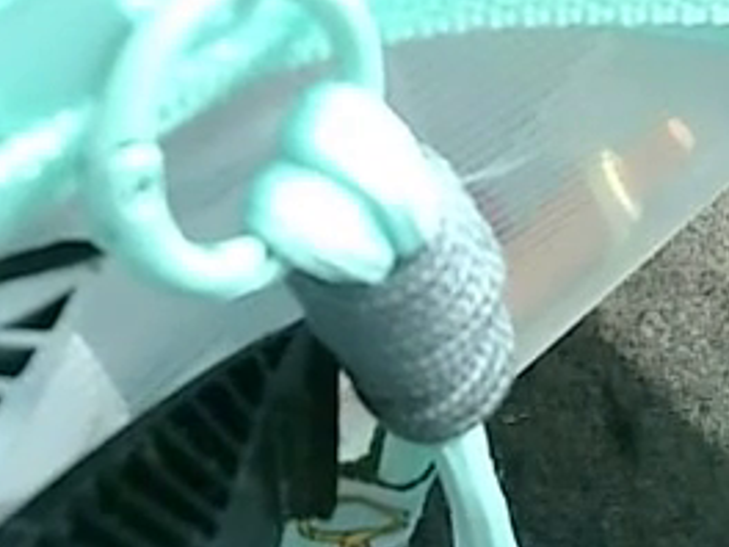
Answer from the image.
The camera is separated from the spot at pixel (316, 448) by 0.128 m.
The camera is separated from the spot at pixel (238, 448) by 0.112 m.
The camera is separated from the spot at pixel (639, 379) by 0.318 m.
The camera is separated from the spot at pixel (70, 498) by 0.102 m.
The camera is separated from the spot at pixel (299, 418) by 0.123 m.
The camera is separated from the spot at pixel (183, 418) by 0.115 m.
